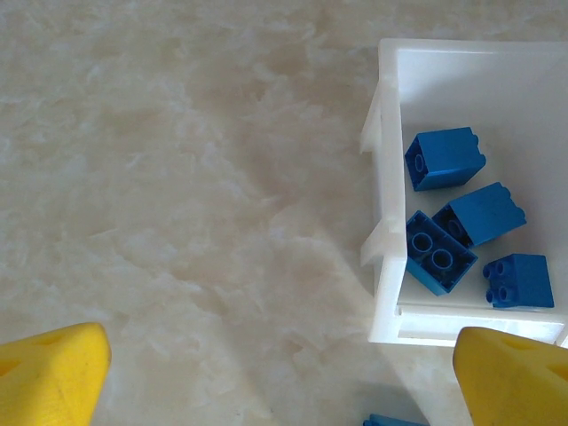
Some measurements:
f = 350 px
Which of left or right would make the claim 'the blue brick at [438, 262] isn't on the gripper's ___' a lie, judging by the camera view?
A: left
B: right
Answer: B
From the camera's view, which way should the gripper move to reach the blue brick at [438, 262]: left or right?
A: right
B: left
Answer: A
If the gripper's lateral error is its position minus the blue lego at [445, 159]'s, with leftward positive in the camera view, is that error negative or positive?
A: negative
B: positive
Answer: B
